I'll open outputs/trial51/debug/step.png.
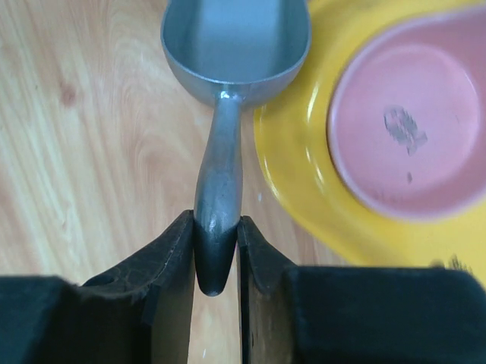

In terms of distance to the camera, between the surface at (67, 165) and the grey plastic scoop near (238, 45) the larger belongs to the surface at (67, 165).
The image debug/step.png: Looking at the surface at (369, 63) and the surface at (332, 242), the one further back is the surface at (332, 242).
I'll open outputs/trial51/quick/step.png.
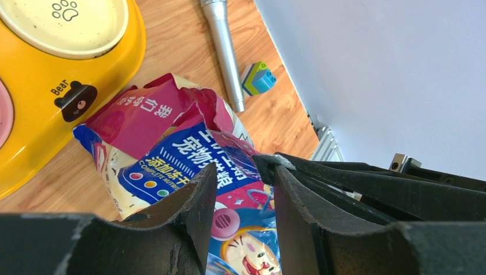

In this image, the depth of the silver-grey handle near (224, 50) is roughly 18 inches.
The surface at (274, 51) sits 24 inches from the camera.
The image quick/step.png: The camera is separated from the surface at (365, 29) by 21 inches.
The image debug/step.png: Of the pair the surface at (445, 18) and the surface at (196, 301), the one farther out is the surface at (196, 301).
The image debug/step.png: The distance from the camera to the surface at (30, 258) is 10 inches.
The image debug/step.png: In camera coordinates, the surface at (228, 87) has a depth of 6 inches.
